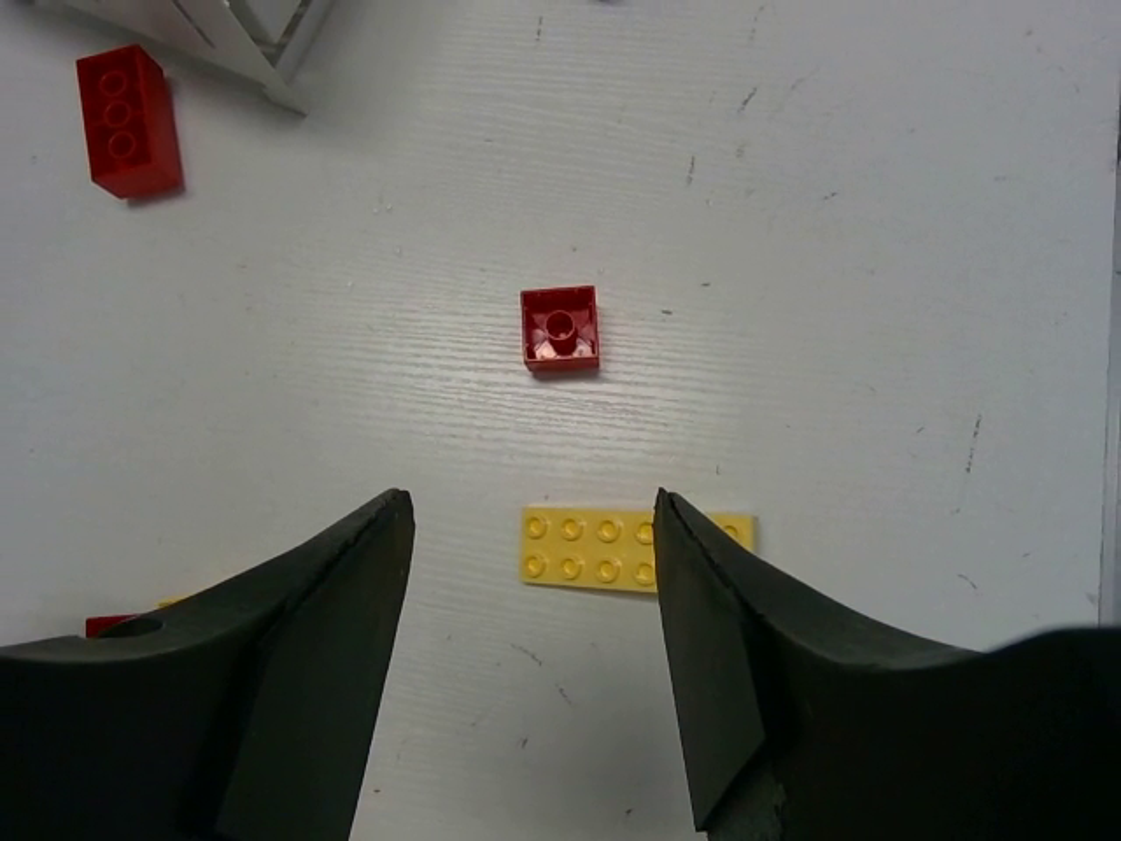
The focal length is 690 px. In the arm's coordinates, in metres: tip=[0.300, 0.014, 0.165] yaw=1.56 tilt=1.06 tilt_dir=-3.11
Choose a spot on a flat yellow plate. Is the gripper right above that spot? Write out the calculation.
Flat yellow plate: at (605, 547)
Going straight down, the gripper lands at: (571, 528)
Offset right in the image ≈ 0.014 m
Offset up in the image ≈ -0.008 m
Image right, in the arm's axes = (cos(yaw), sin(yaw)) = (cos(1.56), sin(1.56)) = (0.011, 1.000)
Image up, in the arm's axes = (-sin(yaw), cos(yaw)) = (-1.000, 0.011)
Move = offset right * image right + offset up * image up = 0.014 * (0.011, 1.000) + (-0.008) * (-1.000, 0.011) = (0.008, 0.014) m
Target = tip + move = (0.300, 0.014) + (0.008, 0.014) = (0.308, 0.028) m
Distance to move = sqrt(0.008^2 + 0.014^2) = 0.016 m
Lined up (within 0.02 m)? 0.016 < 0.02, so yes
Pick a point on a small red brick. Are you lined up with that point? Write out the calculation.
Small red brick: at (561, 330)
Going straight down, the gripper lands at: (571, 528)
Offset right in the image ≈ -0.005 m
Offset up in the image ≈ 0.085 m
Image right, in the arm's axes = (cos(yaw), sin(yaw)) = (cos(1.56), sin(1.56)) = (0.011, 1.000)
Image up, in the arm's axes = (-sin(yaw), cos(yaw)) = (-1.000, 0.011)
Move = offset right * image right + offset up * image up = -0.005 * (0.011, 1.000) + 0.085 * (-1.000, 0.011) = (-0.085, -0.004) m
Target = tip + move = (0.300, 0.014) + (-0.085, -0.004) = (0.215, 0.010) m
Distance to move = sqrt((-0.085)^2 + (-0.004)^2) = 0.085 m
Lined up (within 0.02 m)? 0.085 >= 0.02, so no
